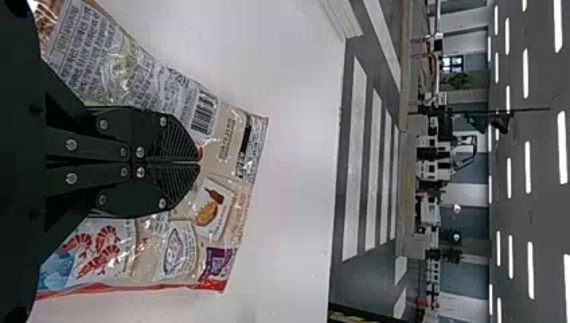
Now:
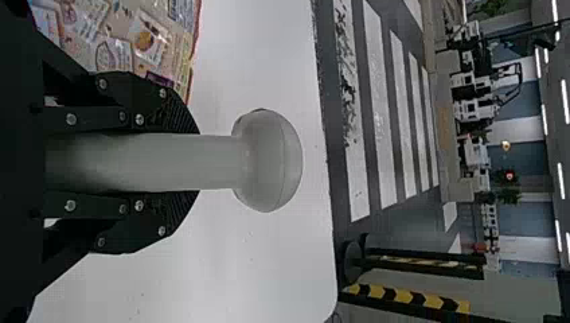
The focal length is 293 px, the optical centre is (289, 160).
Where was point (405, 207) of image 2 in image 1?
[362, 258]
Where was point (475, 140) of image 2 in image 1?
[431, 199]
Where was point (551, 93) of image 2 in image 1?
[499, 167]
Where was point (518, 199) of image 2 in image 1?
[460, 259]
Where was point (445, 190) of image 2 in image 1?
[400, 244]
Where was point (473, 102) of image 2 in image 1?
[434, 164]
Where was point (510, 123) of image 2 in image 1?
[461, 187]
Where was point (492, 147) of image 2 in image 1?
[445, 208]
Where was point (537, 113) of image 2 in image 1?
[484, 182]
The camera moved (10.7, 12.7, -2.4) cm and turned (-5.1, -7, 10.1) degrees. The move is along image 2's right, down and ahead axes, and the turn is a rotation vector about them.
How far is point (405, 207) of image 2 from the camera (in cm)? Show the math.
Same point in image 1: (362, 258)
Lens distortion: small
Corrected for the turn = (362, 258) rotated by (5.1, 7, -10.1) degrees = (413, 216)
Parallax in y = 216 - 207 = 9 px, too small to triangulate
Depth by eye ≈ 369.4 cm
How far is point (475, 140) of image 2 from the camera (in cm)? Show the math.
Same point in image 1: (431, 199)
Lens distortion: small
Corrected for the turn = (431, 199) rotated by (5.1, 7, -10.1) degrees = (480, 144)
Parallax in x = 480 - 475 = 5 px, too small to triangulate
Depth by eye ≈ 805.7 cm
